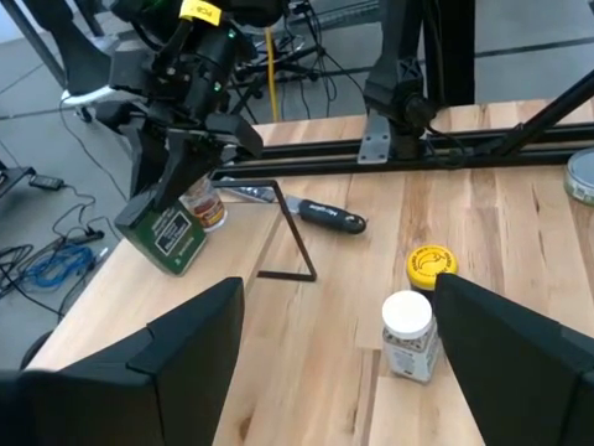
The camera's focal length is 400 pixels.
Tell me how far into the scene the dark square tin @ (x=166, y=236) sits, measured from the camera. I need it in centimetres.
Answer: 41.1
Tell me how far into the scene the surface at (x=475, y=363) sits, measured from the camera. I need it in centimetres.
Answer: 8.4
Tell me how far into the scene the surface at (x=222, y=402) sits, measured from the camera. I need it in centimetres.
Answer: 9.0
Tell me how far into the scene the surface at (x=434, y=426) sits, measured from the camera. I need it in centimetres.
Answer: 39.0
